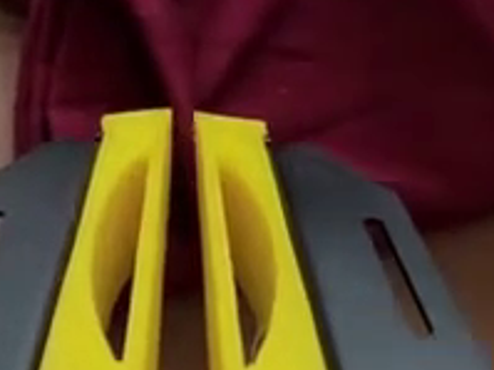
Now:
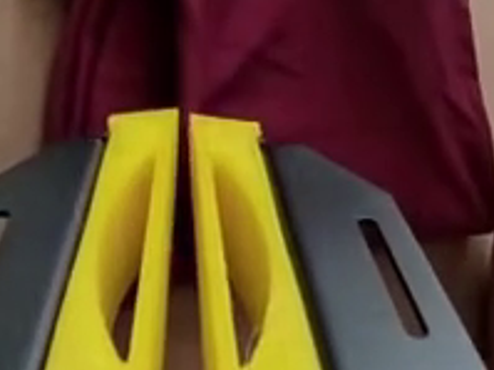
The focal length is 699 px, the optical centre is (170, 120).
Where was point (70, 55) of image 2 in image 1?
[27, 80]
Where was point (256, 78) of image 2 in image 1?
[261, 66]
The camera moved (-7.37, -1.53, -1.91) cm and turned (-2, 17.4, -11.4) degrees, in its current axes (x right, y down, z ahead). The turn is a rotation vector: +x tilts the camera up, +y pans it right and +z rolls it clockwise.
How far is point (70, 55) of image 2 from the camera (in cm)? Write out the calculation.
In image 1: (27, 80)
Lens distortion: small
With the camera's turn undone = (27, 80) rotated by (2, -17.4, 11.4) degrees = (-201, -4)
Disparity in x = -201 - 70 = -271 px
Pixels from centre = -201 - 170 = -371 px
Depth = (focal length · move right - pixels from centre · move ahead) / disparity = (699 · (-7.37) - (-371) · (-1.91)) / (-271) = (-5151.63 - 708.61) / (-271) = -5860.24 / (-271) = 21.6 cm
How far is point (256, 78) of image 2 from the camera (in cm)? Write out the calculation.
In image 1: (261, 66)
Lens distortion: small
With the camera's turn undone = (261, 66) rotated by (2, -17.4, 11.4) degrees = (60, 39)
Disparity in x = 60 - 256 = -196 px
Pixels from centre = 60 - 170 = -110 px
Depth = (focal length · move right - pixels from centre · move ahead) / disparity = (699 · (-7.37) - (-110) · (-1.91)) / (-196) = (-5151.63 - 210.1) / (-196) = -5361.73 / (-196) = 27.4 cm
